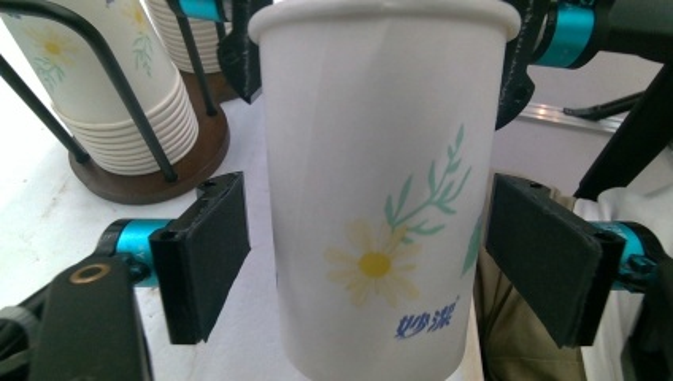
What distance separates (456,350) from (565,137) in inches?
47.09

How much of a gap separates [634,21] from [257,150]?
0.22 metres

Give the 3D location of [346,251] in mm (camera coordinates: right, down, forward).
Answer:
(2, 11, 64)

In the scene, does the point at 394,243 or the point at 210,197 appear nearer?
the point at 394,243

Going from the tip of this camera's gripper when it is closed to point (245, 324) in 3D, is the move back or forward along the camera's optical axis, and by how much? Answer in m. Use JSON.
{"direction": "forward", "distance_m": 0.077}

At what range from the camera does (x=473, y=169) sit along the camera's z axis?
6.4 centimetres

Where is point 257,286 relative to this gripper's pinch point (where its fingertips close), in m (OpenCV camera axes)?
(-0.056, 0.049, 0.090)

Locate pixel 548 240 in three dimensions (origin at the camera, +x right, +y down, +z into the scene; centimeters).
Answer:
(4.5, 1.1, 7.3)

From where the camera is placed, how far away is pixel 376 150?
0.06m

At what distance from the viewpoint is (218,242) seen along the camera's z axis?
8.3 centimetres

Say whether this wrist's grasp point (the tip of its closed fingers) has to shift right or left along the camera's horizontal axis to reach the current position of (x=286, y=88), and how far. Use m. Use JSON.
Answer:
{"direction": "left", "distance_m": 0.020}

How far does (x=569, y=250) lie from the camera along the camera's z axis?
6.7 cm

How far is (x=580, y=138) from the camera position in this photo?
3.431ft

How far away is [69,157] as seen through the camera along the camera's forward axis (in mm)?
233

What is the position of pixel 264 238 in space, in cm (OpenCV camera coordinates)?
(-4.6, 3.1, 22.1)

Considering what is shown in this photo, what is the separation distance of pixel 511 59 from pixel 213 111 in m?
0.22

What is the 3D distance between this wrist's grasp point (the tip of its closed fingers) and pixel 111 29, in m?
0.15

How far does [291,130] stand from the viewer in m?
0.07

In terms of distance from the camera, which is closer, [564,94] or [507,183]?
[507,183]

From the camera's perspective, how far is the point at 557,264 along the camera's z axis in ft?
0.23

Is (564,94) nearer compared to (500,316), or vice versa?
(500,316)

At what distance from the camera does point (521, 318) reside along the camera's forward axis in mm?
286

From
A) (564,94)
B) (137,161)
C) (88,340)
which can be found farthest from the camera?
(564,94)

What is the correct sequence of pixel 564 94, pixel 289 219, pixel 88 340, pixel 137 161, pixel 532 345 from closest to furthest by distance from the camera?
pixel 88 340, pixel 289 219, pixel 137 161, pixel 532 345, pixel 564 94

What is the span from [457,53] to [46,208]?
0.27m

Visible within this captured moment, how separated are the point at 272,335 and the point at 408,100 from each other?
170mm

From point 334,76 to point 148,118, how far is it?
17.6cm
